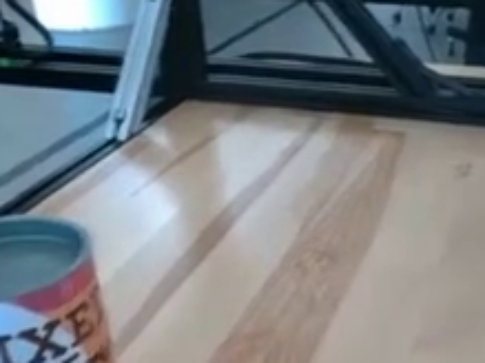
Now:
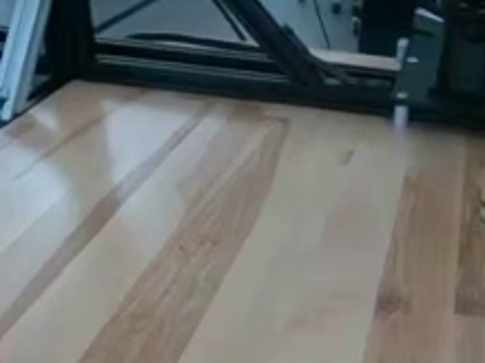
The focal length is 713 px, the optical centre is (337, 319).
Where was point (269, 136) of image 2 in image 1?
[382, 150]
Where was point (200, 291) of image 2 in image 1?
[319, 308]
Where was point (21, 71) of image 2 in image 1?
[137, 93]
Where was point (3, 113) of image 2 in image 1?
[120, 134]
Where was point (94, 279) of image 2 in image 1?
[210, 296]
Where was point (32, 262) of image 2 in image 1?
[149, 278]
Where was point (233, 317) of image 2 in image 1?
[355, 336]
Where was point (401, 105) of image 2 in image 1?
out of view
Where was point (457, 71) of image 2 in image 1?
out of view
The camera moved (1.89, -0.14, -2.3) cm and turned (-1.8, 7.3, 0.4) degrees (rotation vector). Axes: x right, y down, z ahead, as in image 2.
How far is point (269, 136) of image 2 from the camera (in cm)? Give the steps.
In image 1: (382, 150)
Lens distortion: small
With the camera's turn undone = (382, 150) rotated by (1.8, -7.3, -0.4) degrees = (290, 126)
Parallax in x = 290 - 269 = 21 px
Pixels from centre = 290 - 337 = -47 px
Depth = (focal length · move right - pixels from centre · move ahead) / parallax = (713 · 1.89 - (-47) · (-2.3)) / 21 = (1347.57 - 108.1) / 21 = 1239.47 / 21 = 59.0 cm
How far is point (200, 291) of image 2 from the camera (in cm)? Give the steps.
In image 1: (319, 308)
Lens distortion: small
With the camera's turn undone = (319, 308) rotated by (1.8, -7.3, -0.4) degrees = (227, 286)
Parallax in x = 227 - 200 = 27 px
Pixels from centre = 227 - 337 = -110 px
Depth = (focal length · move right - pixels from centre · move ahead) / parallax = (713 · 1.89 - (-110) · (-2.3)) / 27 = (1347.57 - 253) / 27 = 1094.57 / 27 = 40.5 cm
